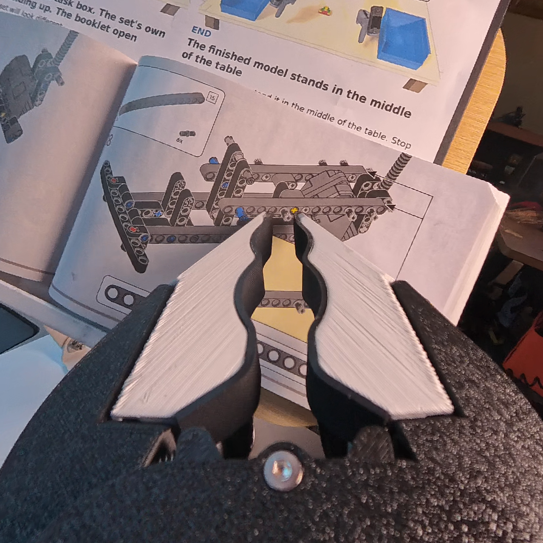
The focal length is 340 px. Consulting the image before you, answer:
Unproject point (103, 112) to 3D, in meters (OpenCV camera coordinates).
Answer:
(-0.086, -0.083, 0.176)

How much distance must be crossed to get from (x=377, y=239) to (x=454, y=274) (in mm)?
37

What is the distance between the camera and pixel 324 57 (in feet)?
0.521

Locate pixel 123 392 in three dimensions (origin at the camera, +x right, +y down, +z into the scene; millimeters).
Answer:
(-29, 23, 70)

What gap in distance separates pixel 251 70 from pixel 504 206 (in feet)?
0.449

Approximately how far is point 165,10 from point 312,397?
202 millimetres

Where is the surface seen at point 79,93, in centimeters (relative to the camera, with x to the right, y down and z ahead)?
(-9.6, -9.1, 17.2)

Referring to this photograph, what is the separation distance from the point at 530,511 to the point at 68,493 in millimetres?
70

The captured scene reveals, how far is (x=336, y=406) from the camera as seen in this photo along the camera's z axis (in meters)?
0.072

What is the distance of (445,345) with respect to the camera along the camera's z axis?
0.252 ft

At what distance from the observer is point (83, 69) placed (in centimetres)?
17.0

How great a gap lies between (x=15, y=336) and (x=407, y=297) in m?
0.396

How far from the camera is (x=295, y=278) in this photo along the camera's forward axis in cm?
15.9

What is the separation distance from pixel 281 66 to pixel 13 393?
0.332 meters

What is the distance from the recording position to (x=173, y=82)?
6.00 inches

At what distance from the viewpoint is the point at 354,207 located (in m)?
0.153

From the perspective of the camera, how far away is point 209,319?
0.086 m

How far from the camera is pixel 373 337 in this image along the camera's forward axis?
79mm
